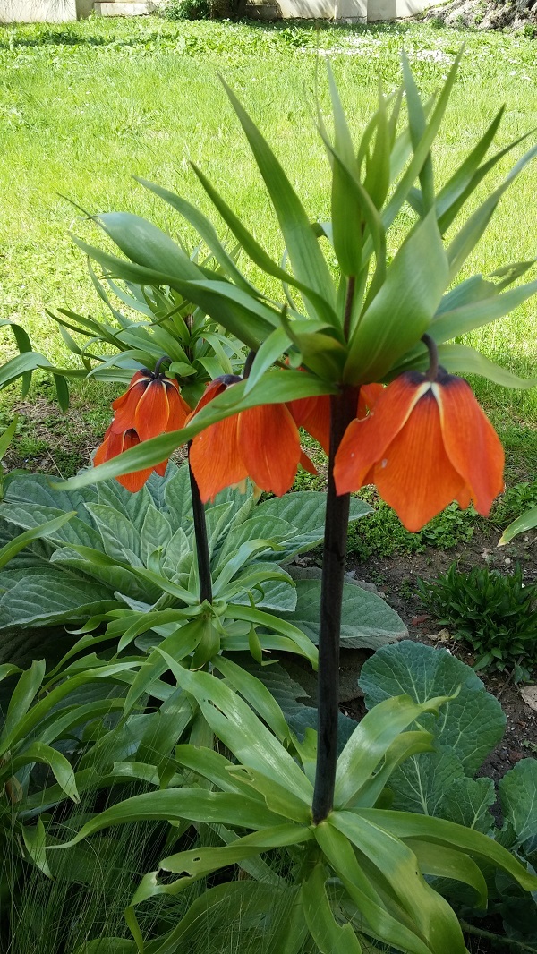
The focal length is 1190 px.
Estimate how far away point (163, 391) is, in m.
0.670
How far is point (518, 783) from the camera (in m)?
0.789
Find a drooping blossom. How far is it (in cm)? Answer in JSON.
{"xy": [423, 448], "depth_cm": 44.9}
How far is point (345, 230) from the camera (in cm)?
47.3
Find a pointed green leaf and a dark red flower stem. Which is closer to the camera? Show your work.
Pointed green leaf: at (205, 417), depth: about 45.6 cm
Dark red flower stem: at (331, 612), depth: about 55.3 cm
Compare the depths: 45.6 < 55.3
Answer: pointed green leaf
